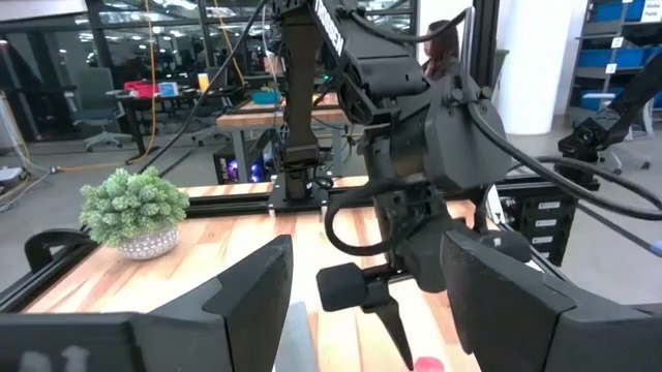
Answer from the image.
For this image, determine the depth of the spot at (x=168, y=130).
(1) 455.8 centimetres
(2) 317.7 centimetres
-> (1)
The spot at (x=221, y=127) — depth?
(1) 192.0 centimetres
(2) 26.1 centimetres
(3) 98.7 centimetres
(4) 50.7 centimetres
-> (1)
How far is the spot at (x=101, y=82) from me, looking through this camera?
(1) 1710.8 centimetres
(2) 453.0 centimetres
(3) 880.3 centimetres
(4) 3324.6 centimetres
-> (2)
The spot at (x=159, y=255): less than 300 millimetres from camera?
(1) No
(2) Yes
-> (1)
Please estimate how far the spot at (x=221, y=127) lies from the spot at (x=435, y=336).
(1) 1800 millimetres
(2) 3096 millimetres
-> (1)
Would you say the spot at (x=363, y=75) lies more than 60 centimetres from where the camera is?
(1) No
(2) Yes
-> (1)
